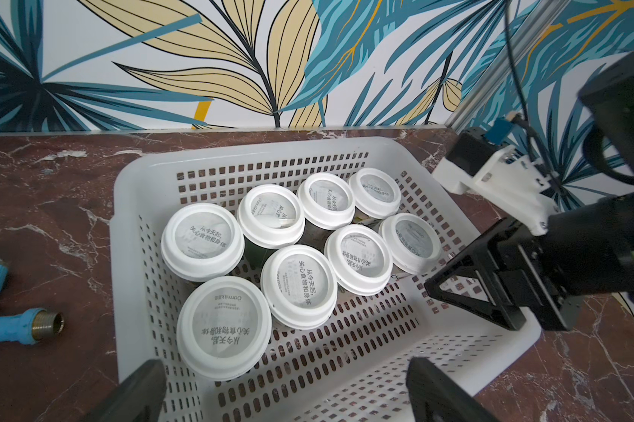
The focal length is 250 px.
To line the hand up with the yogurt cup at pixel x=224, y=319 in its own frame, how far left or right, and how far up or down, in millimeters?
Move the gripper 48 mm left and 65 mm down.
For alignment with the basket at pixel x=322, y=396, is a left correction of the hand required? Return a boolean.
False
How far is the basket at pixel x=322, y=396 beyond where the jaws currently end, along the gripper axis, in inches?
Something like 3.4 in.
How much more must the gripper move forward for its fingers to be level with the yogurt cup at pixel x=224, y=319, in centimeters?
It's 8.5 cm.
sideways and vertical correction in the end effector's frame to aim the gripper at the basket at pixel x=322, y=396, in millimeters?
The sideways and vertical offset from the gripper's axis to the basket at pixel x=322, y=396 is 36 mm right and 163 mm down.
